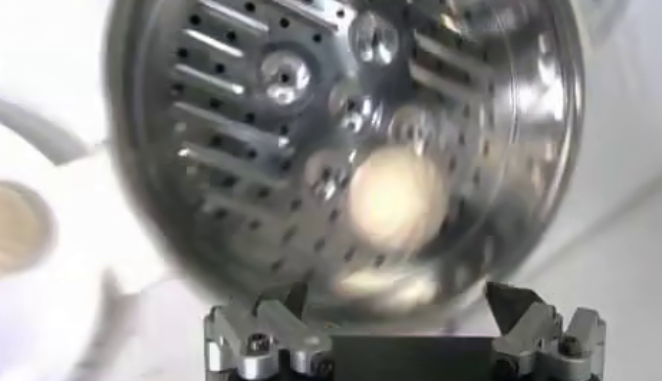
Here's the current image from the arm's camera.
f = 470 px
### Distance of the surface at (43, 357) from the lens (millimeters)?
465 mm

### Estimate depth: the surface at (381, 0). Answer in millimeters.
354 mm

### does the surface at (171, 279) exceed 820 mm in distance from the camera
No

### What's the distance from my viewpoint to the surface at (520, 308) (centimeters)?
18 cm

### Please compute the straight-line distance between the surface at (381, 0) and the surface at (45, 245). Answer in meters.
0.37 m

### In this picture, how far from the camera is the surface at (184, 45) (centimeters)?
32 cm

